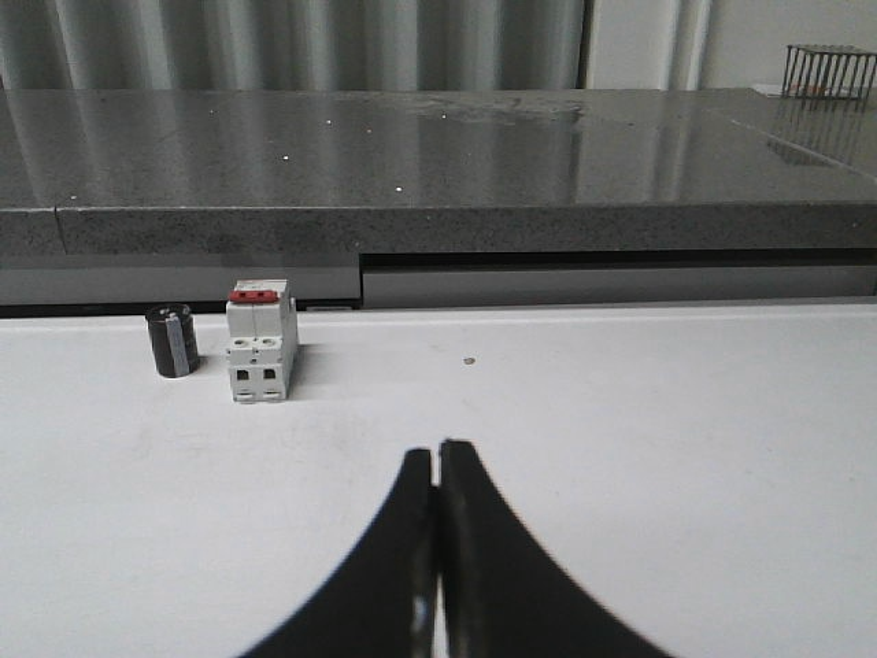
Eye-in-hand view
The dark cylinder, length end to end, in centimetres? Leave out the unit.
5.2
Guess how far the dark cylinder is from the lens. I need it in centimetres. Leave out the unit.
47.4
